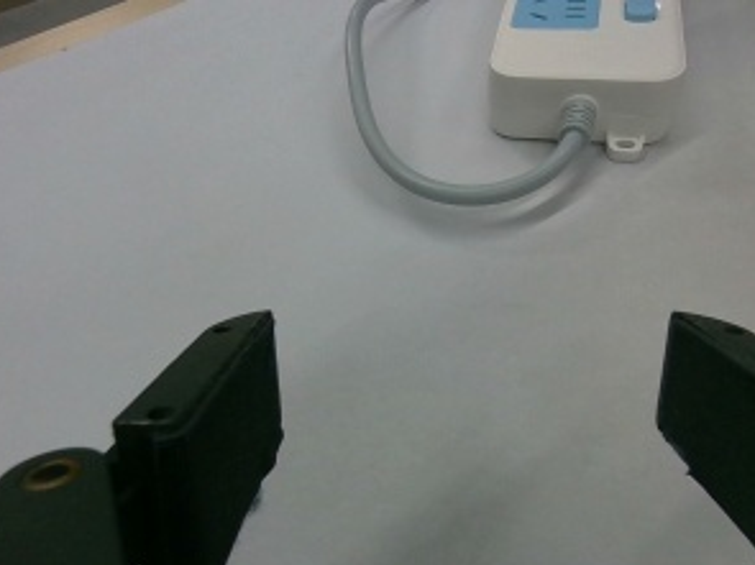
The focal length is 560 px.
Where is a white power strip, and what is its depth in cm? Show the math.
Pixel: (595, 49)
Endpoints: (492, 80), (679, 80)
Apparent span = 679 - 492 = 187 px
Actual span ≈ 6.5 cm
Depth = focal length * actual span / apparent span = 560 * 6.5 / 187 = 19.5 cm
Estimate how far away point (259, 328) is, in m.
0.091
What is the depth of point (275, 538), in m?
0.139
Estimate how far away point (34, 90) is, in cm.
29.2
